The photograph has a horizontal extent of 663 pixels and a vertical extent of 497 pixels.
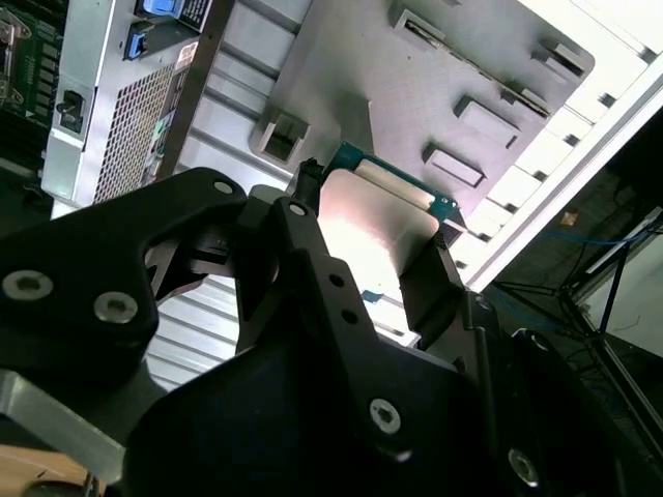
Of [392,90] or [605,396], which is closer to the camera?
[392,90]

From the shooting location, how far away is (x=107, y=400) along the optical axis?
0.063 metres

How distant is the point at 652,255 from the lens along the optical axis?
122.9 centimetres

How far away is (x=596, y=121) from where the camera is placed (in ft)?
1.148

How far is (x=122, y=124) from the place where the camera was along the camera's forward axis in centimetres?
23.8

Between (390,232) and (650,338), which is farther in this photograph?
(650,338)

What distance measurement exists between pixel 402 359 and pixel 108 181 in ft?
0.786

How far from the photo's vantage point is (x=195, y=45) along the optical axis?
12.05 inches

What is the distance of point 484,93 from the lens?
33.4 centimetres

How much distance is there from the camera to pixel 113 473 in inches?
2.37

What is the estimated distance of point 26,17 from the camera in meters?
0.301

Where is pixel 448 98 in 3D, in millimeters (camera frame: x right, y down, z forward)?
(97, -121, 337)

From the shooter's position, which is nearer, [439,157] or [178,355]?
[439,157]

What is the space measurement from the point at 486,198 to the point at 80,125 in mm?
334

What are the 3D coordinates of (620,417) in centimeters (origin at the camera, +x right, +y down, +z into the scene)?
(129.3, 77.0, 180.9)

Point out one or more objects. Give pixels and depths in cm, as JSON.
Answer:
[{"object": "grey fixture", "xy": [394, 72], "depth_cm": 32.8}]

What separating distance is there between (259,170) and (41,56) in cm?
18.8

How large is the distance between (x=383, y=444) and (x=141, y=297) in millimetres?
46
